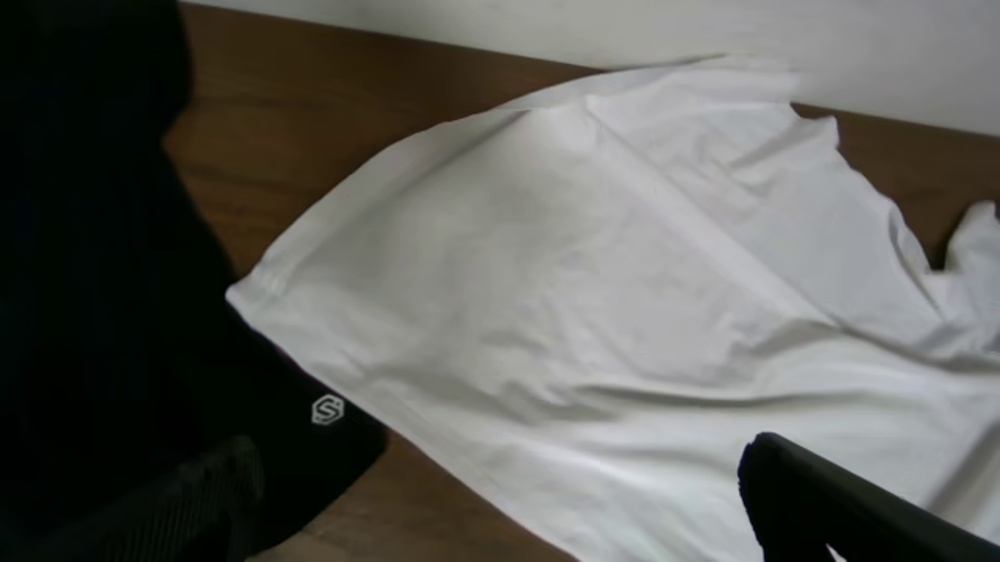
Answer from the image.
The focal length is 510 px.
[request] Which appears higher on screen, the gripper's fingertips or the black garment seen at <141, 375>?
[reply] In the camera image, the black garment seen at <141, 375> appears higher than the gripper's fingertips.
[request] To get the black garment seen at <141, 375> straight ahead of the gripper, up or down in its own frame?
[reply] In gripper coordinates, the vertical direction toward the black garment seen at <141, 375> is down.
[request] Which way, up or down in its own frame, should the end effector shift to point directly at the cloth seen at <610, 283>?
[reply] To aim directly at the cloth seen at <610, 283>, the end effector must shift, in its own frame, down.
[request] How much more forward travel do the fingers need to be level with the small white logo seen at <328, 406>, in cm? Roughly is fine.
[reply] The small white logo seen at <328, 406> is 16 cm ahead.
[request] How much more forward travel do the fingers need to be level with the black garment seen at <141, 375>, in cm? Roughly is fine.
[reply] The black garment seen at <141, 375> is 15 cm ahead.
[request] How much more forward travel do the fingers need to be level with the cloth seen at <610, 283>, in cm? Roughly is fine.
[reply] The cloth seen at <610, 283> is 26 cm ahead.
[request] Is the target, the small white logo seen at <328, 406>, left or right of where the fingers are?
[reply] That's left.
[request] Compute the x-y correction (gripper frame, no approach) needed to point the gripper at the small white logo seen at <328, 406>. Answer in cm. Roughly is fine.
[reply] The alignment correction needed for the small white logo seen at <328, 406> in gripper coordinates is 10 cm to the left and 12 cm down.
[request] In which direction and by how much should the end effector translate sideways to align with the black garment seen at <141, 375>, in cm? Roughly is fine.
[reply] Probably 19 cm to the left.
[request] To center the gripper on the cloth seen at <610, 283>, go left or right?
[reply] Right, judging by the image.
